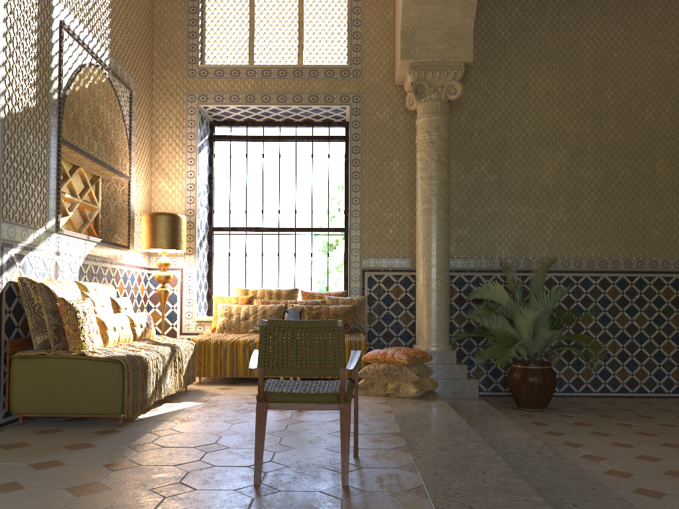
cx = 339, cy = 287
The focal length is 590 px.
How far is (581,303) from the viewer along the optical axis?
35.2ft

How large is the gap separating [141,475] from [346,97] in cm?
824

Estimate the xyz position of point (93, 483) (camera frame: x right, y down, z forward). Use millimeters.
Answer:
(-1798, 1433, 4285)

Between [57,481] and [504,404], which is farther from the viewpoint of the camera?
[504,404]

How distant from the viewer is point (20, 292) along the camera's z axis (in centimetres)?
645

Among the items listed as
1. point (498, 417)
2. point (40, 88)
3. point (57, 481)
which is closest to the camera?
point (57, 481)

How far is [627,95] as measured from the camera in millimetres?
10819

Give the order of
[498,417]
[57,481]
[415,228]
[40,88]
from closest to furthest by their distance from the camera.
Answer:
1. [57,481]
2. [40,88]
3. [498,417]
4. [415,228]

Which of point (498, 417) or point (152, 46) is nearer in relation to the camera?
point (498, 417)

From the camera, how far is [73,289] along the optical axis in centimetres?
694

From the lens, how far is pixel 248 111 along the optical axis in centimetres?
1120

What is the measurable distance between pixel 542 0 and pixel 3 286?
10171 millimetres

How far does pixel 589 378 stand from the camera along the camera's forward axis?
1070 cm

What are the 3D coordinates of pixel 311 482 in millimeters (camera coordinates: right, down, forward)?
(-204, 1446, 4356)

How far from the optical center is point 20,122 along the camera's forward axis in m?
6.47

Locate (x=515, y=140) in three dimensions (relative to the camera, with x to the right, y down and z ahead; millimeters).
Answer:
(3240, -2709, 10806)

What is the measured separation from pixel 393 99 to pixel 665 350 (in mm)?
6779

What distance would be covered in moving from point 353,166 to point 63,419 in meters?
6.57

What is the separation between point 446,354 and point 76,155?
20.8 ft

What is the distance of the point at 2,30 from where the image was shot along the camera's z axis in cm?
614

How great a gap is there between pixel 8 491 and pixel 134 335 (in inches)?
154

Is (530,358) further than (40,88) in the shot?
Yes

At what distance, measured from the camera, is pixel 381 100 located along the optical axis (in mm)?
10858
